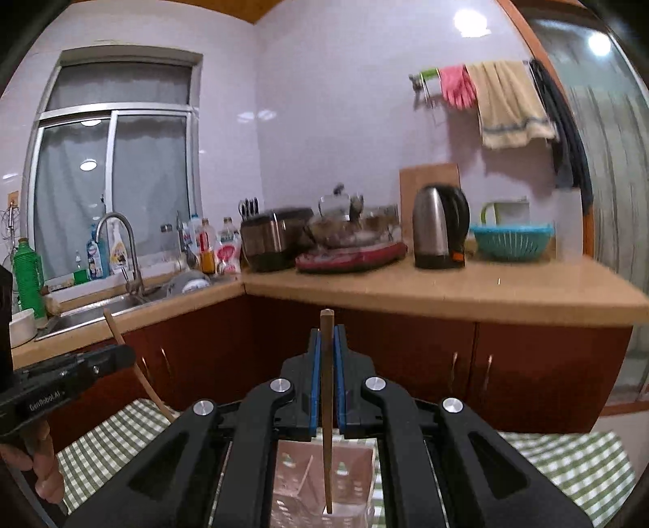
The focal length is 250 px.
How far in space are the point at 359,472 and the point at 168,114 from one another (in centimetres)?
186.4

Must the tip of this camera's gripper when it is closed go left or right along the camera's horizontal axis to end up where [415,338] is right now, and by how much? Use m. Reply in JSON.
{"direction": "right", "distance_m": 0.185}

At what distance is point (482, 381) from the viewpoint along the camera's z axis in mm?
403

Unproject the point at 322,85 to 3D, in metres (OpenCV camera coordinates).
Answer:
(-0.023, -1.055, 1.104)

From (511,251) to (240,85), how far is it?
1.916 meters

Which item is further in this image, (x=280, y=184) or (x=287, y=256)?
(x=280, y=184)

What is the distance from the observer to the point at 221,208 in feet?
4.486

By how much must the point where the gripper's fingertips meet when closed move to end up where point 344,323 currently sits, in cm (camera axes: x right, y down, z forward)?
(4.4, 8.6, 47.1)

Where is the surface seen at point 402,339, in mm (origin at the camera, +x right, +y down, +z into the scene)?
(164, 142, 509)

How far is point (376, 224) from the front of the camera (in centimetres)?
79.0

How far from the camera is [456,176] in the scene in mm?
819

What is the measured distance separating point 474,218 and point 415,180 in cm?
28.7

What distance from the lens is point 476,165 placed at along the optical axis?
2.544ft

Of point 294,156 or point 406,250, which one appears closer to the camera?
point 406,250

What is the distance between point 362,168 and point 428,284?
2.580ft

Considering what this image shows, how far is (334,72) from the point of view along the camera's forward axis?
40.79 inches

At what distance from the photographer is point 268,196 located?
1.564m

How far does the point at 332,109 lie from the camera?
111.3cm

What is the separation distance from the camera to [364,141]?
1056 millimetres

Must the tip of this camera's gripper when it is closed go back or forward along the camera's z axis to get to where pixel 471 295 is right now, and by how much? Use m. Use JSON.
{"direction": "forward", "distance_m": 0.278}

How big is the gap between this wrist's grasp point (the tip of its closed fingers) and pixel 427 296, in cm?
36.9

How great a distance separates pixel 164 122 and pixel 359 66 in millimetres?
1283

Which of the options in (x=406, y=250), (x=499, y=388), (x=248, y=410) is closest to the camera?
(x=248, y=410)

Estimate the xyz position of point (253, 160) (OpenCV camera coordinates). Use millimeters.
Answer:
(-498, -771, 1524)

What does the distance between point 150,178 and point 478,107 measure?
1.729 metres

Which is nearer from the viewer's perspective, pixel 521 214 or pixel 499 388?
pixel 499 388

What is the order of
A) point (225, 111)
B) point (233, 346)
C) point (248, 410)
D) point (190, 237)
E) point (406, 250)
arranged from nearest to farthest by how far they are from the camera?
point (248, 410), point (233, 346), point (406, 250), point (190, 237), point (225, 111)
